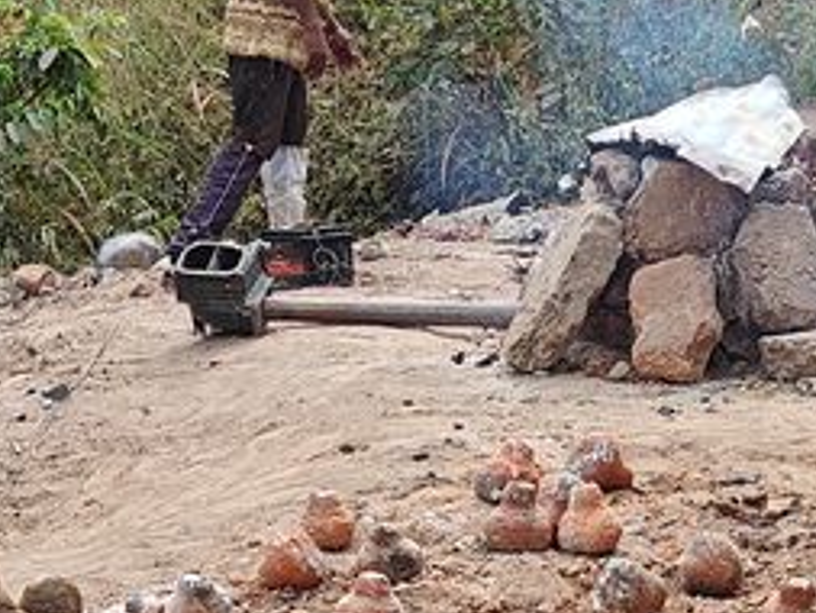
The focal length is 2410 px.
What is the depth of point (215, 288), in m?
7.699
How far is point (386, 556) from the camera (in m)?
4.941
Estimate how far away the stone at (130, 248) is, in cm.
957.8
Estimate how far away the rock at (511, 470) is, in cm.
528.5
